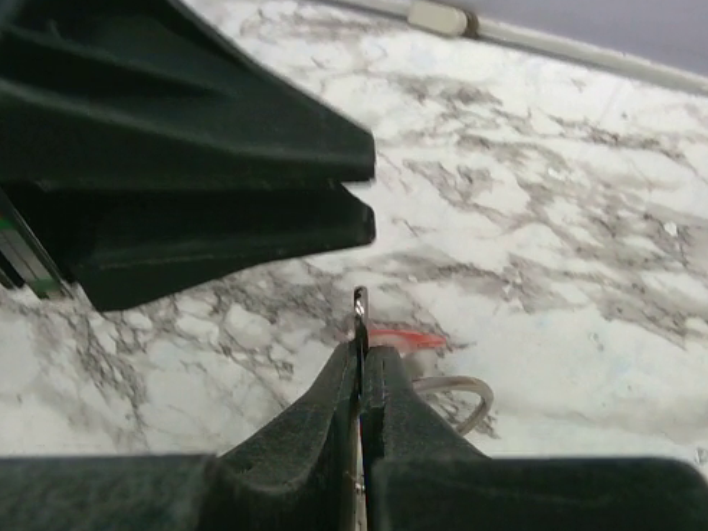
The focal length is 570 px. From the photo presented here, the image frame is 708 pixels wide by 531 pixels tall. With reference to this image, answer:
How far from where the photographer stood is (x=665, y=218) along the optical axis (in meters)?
0.363

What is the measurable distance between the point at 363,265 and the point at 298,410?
280 mm

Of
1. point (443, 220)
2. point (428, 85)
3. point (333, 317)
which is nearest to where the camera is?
point (333, 317)

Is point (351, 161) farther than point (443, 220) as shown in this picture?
No

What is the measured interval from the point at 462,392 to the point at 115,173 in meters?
0.238

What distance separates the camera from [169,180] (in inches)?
4.87

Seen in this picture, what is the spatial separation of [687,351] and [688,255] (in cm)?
7.1

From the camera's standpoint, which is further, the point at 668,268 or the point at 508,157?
the point at 508,157

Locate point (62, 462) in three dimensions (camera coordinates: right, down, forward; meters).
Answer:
(-0.018, 0.012, 0.035)

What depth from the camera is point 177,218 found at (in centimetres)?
14.9

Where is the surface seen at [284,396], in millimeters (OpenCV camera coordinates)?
(-40, 76, 328)

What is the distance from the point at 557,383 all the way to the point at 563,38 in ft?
1.117

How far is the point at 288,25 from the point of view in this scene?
1.870 feet

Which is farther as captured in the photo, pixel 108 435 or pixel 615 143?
pixel 615 143

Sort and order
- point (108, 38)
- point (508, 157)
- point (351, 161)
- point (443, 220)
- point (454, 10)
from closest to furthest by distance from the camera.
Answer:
point (351, 161)
point (108, 38)
point (443, 220)
point (508, 157)
point (454, 10)

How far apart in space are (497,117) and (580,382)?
230 millimetres

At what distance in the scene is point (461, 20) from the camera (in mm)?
514

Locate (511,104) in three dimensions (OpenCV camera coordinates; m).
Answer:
(0.127, -0.129, 0.452)

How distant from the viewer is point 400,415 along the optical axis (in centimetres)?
9.3

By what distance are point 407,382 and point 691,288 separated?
0.952ft

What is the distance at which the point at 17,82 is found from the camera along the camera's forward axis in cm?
11.2

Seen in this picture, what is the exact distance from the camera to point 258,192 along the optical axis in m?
0.152

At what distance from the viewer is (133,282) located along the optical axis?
150 mm
